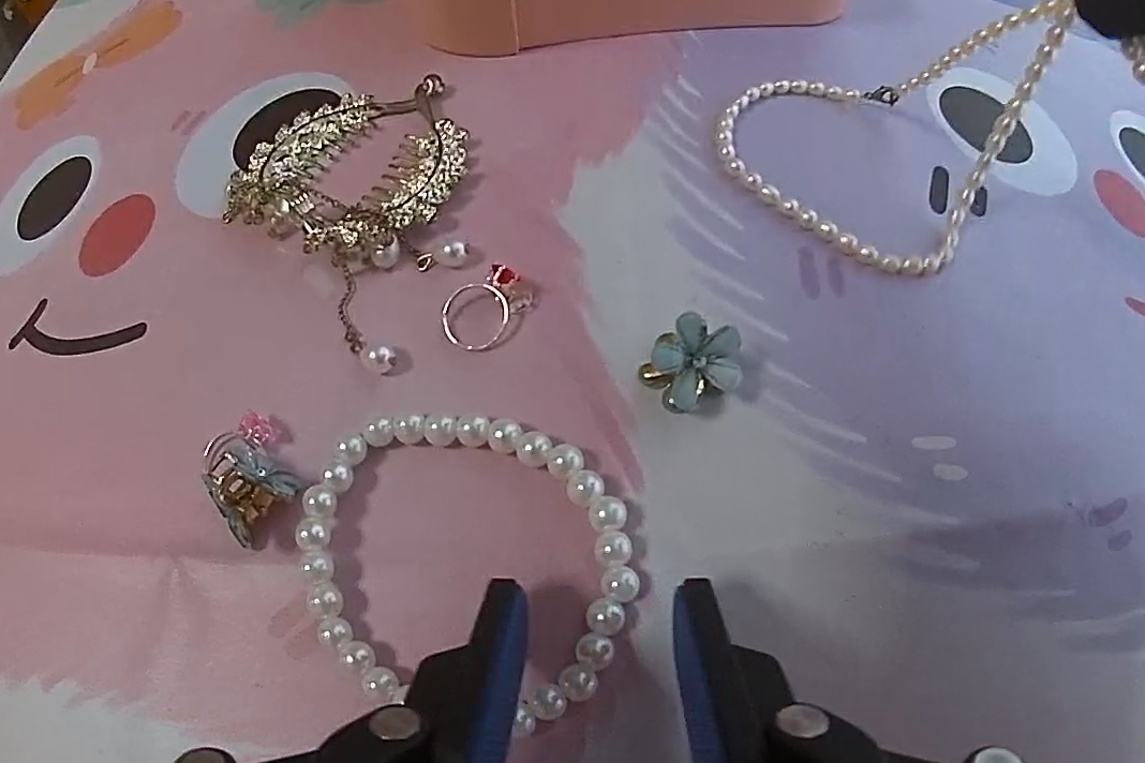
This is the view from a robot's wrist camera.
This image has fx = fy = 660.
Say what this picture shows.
It shows a gripper above a cartoon-patterned cloth scattered with pearl-like jewelry, rings and hair accessories.
dist the gold hair comb at (342, 174) to the small blue flower clip at (251, 484)?
9.8 cm
Of the two, the blue flower brooch at (701, 372) and the gold hair comb at (342, 174), which one is farther back?
the gold hair comb
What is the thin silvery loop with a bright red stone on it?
It is a ring.
Give me the direct distance from the red stone at (481, 313) to the blue flower brooch at (701, 372).
5.6 cm
Tell which is farther away: the red stone at (481, 313) or the small blue flower clip at (251, 484).
the red stone
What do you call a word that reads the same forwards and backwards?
A palindrome
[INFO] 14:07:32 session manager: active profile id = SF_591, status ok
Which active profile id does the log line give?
The active profile id is SF_591.
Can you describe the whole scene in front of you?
Several pieces of jewelry and hair accessories are spread out on a pink and lilac cloth printed with cartoon faces. There are strings of pearl-like beads, a gold-coloured ornament with comb teeth, rings and bluish flower-shaped pieces. My two gripper fingers are at the bottom, and part of a peach-coloured object shows at the top.
